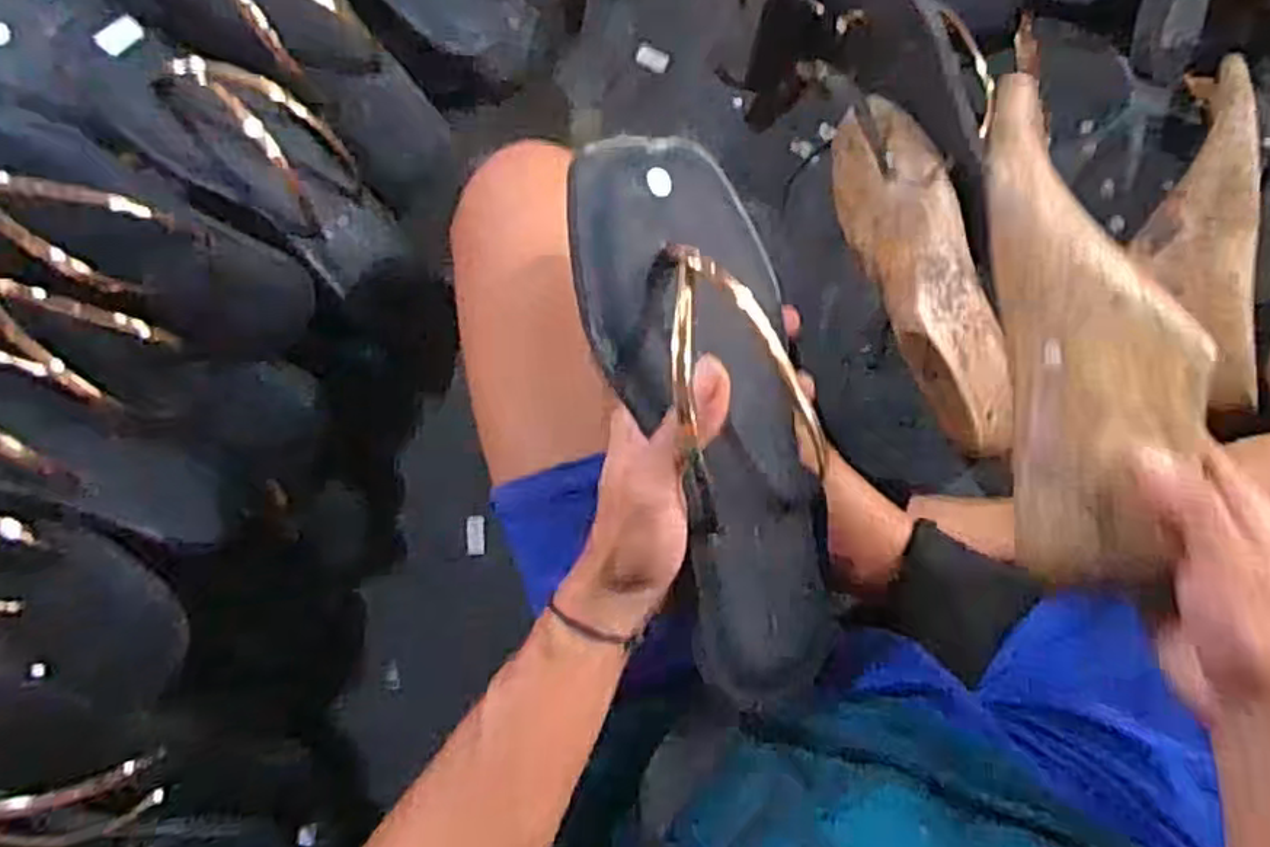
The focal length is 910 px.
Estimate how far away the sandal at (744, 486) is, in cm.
40.7
